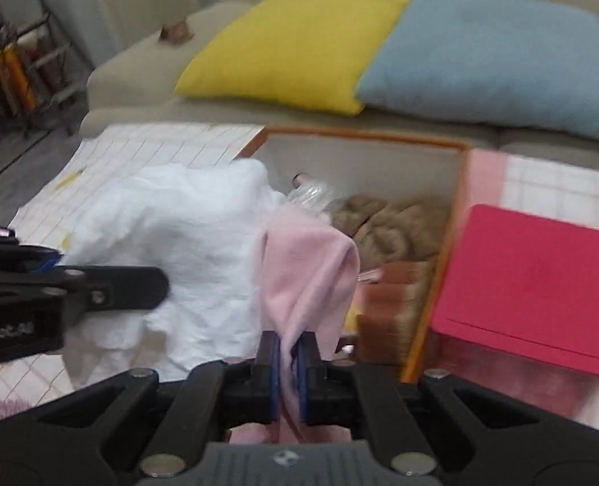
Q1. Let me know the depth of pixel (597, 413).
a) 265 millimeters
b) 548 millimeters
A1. a)

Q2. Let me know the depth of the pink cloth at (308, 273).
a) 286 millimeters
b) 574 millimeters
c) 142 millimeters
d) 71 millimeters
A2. c)

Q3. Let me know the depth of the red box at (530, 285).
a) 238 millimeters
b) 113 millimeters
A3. a)

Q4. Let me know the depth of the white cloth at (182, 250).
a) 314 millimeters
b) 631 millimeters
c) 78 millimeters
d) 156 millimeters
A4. d)

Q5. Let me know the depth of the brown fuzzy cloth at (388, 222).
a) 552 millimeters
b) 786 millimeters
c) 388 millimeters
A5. c)

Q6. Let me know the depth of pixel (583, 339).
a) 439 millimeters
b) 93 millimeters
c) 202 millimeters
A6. c)

